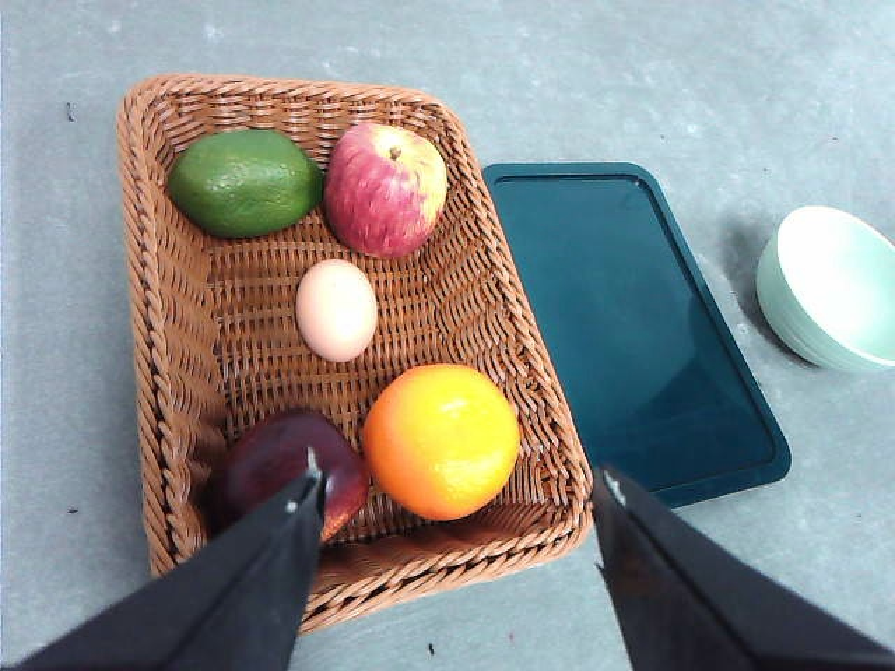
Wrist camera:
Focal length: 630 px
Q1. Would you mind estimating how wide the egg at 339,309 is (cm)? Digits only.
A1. 4.3

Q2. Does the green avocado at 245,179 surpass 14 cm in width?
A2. nope

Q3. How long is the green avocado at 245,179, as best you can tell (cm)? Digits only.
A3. 8.3

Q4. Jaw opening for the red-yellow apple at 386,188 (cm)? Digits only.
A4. 6.9

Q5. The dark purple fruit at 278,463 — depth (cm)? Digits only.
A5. 26.7

